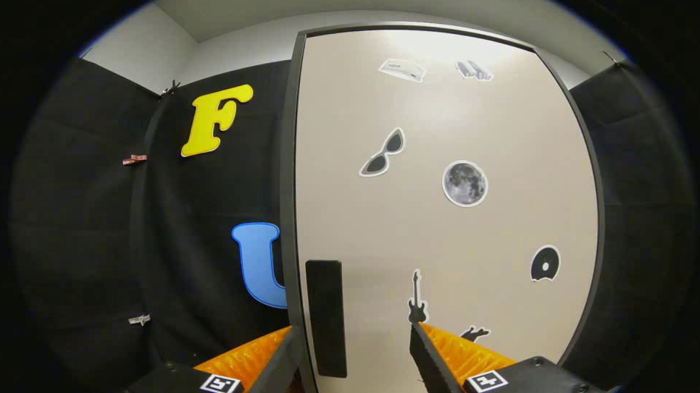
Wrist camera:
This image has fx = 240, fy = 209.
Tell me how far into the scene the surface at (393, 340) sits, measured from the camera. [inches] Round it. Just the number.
7

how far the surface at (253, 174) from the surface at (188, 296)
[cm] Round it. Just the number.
54

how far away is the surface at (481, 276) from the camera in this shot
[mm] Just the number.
180

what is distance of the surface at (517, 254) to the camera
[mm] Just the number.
179

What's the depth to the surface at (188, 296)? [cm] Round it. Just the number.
61

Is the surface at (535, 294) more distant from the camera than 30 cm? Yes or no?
no

